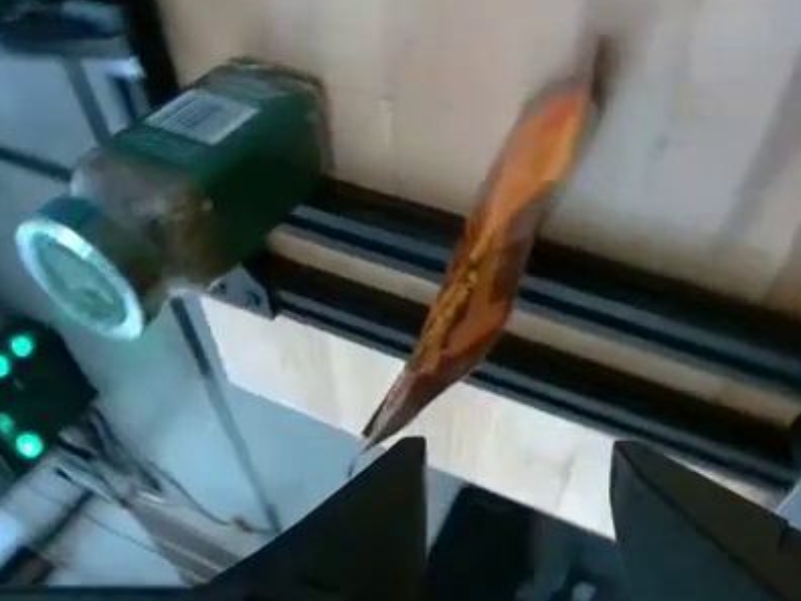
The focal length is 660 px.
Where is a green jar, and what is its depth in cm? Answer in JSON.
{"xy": [183, 191], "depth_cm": 19.1}
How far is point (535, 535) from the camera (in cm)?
212.6
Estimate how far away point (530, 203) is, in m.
0.163
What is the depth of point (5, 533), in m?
3.939
